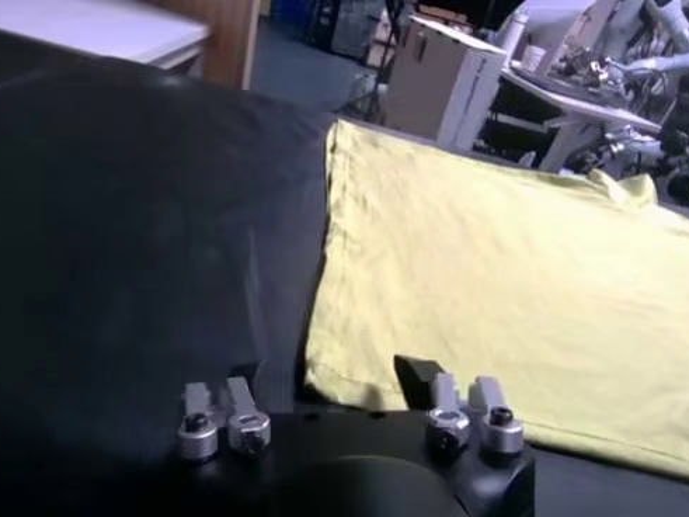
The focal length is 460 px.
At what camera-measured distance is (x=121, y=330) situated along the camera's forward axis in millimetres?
231

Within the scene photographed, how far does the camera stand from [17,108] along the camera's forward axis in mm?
412

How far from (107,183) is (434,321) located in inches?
10.46

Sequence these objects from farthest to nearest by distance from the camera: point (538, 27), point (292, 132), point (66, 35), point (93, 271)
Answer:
point (538, 27) > point (66, 35) > point (292, 132) > point (93, 271)

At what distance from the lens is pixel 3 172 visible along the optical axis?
0.320m

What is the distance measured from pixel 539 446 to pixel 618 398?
0.266 feet

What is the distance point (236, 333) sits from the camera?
0.252 metres

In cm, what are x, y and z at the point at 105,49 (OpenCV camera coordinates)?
(-35.9, -31.2, 66.7)

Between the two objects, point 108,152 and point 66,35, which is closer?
point 108,152

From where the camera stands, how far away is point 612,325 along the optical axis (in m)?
0.366

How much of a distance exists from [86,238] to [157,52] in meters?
0.623

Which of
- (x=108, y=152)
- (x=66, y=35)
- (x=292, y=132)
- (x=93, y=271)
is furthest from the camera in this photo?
(x=66, y=35)

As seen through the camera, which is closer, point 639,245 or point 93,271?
point 93,271

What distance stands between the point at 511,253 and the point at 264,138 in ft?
0.938

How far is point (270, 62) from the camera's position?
175.16 inches

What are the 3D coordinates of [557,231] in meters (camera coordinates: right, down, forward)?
(0.223, -0.029, 0.498)

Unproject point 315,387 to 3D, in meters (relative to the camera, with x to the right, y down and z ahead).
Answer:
(-0.015, 0.065, 0.232)

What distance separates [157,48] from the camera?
77.8cm

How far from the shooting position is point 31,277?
0.243m

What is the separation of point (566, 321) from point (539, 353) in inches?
2.35

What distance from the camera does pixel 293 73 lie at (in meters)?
4.305

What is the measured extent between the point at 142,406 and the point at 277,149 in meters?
0.347
